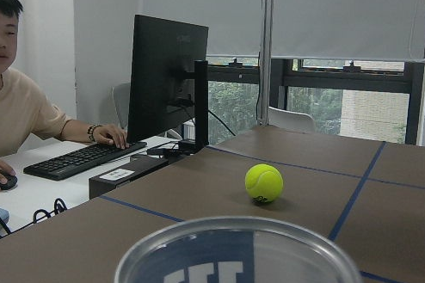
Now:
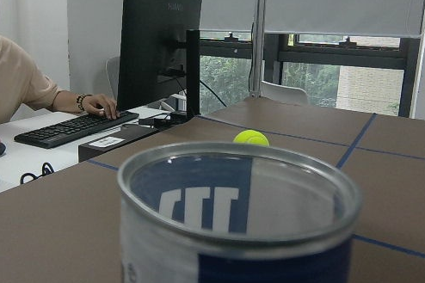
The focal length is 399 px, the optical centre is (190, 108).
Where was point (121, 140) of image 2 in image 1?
[131, 172]
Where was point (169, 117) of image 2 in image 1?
[177, 146]
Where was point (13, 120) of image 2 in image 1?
[21, 151]
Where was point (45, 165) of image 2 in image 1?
[57, 201]
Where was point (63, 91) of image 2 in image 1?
[71, 120]
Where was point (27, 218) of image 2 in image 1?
[44, 259]
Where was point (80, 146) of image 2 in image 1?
[91, 179]
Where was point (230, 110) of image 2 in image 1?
[239, 140]
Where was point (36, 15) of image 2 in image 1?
[44, 43]
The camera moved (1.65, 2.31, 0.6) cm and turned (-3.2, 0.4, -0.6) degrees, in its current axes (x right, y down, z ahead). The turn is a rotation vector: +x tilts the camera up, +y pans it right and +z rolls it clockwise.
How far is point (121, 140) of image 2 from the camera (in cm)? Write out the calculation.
Match in image 1: (131, 172)
Lens distortion: small
With the camera's turn undone = (131, 172) rotated by (3.2, -0.4, 0.6) degrees = (128, 149)
Parallax in y = 149 - 140 = 9 px, too small to triangulate
Depth ~ 97.0 cm
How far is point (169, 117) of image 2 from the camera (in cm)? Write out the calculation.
Match in image 1: (177, 146)
Lens distortion: small
With the camera's turn undone = (177, 146) rotated by (3.2, -0.4, 0.6) degrees = (174, 123)
Parallax in y = 123 - 117 = 6 px, too small to triangulate
Depth ~ 140.9 cm
